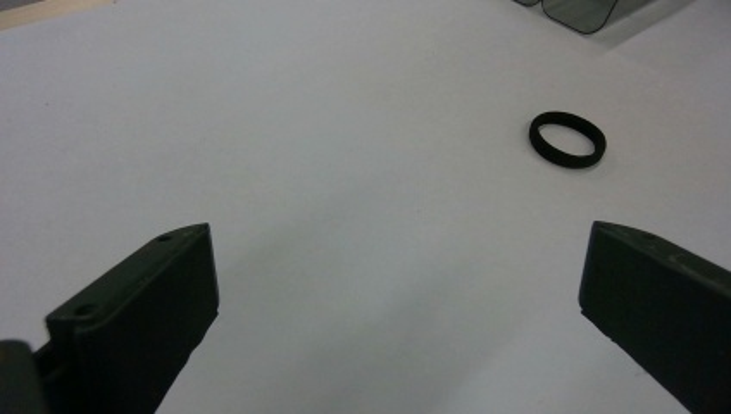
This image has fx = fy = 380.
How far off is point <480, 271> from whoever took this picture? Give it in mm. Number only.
185

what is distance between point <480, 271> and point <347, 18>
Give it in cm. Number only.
25.8

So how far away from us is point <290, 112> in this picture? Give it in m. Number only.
0.256

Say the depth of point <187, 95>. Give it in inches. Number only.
10.5

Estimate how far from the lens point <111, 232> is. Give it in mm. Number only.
198

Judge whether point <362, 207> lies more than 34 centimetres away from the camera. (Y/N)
N

